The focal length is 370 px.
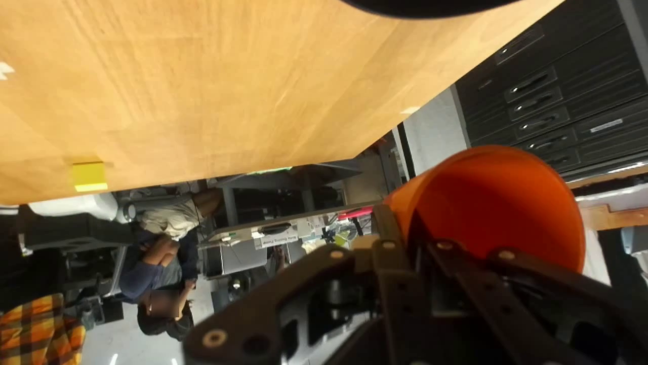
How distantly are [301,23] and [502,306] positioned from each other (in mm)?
249

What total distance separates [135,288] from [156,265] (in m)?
0.174

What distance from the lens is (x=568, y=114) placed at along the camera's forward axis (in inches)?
51.54

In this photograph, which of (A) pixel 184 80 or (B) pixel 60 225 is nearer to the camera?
(A) pixel 184 80

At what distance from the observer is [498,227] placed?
19.3 cm

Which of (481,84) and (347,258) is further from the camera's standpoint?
(481,84)

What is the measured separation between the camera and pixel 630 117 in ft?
3.749

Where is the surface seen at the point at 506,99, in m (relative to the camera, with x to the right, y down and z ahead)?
(0.748, -0.351, 1.534)

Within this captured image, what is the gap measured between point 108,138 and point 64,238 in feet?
4.187

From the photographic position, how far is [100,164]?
0.478m

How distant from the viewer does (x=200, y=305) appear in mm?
4573

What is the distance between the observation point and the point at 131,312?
14.537 feet

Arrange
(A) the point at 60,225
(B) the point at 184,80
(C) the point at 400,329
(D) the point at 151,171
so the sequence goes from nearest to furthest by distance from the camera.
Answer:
(C) the point at 400,329 → (B) the point at 184,80 → (D) the point at 151,171 → (A) the point at 60,225

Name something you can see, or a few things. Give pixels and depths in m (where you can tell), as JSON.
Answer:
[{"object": "bowl", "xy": [430, 9]}, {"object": "cup", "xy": [501, 203], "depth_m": 0.190}, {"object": "yellow block", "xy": [90, 177], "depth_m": 0.473}]

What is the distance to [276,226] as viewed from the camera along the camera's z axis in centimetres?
246.0

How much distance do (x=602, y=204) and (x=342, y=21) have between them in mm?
1873

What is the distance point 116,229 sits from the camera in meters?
1.764

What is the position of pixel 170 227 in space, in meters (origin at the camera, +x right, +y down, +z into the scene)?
(-1.009, 0.280, 2.430)
